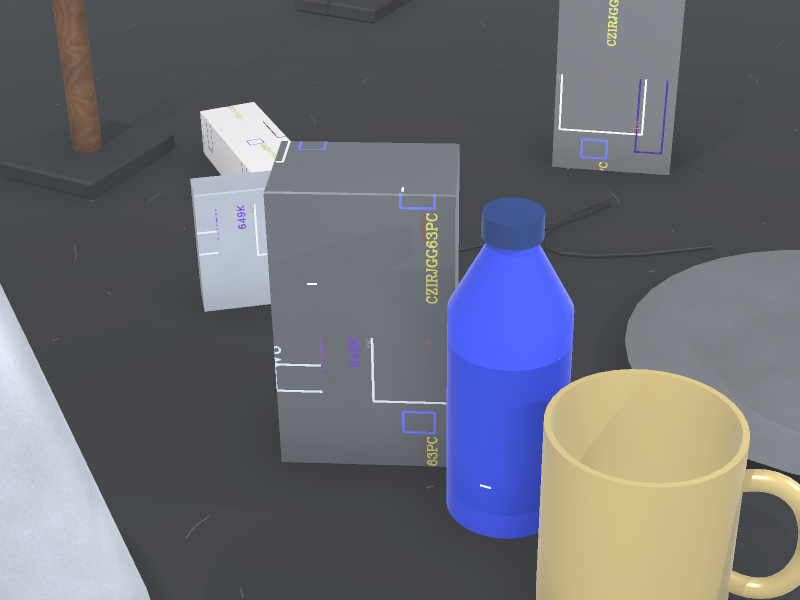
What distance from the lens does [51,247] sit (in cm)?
101.1

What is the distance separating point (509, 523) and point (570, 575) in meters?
0.087

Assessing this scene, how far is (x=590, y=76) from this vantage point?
107.3 centimetres

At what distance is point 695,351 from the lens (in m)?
0.866

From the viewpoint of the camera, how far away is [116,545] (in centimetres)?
41.3

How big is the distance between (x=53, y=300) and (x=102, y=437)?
0.553 feet

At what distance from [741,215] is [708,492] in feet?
1.562

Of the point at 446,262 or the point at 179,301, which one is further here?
the point at 179,301

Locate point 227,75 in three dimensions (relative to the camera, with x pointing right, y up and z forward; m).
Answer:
(-0.158, 0.206, 1.298)

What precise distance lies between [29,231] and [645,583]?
0.586m

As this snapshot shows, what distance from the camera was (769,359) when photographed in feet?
2.837

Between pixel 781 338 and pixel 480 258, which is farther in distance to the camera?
pixel 781 338

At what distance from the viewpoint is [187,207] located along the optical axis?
1064 millimetres

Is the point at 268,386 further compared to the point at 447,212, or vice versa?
the point at 268,386

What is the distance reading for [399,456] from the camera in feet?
2.557

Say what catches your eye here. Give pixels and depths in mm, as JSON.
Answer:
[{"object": "mug", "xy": [648, 521], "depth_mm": 605}, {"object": "bottle", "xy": [504, 372], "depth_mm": 677}]

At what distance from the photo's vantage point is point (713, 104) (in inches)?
48.18

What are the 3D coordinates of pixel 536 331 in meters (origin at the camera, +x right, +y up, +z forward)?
(0.065, -0.015, 0.669)
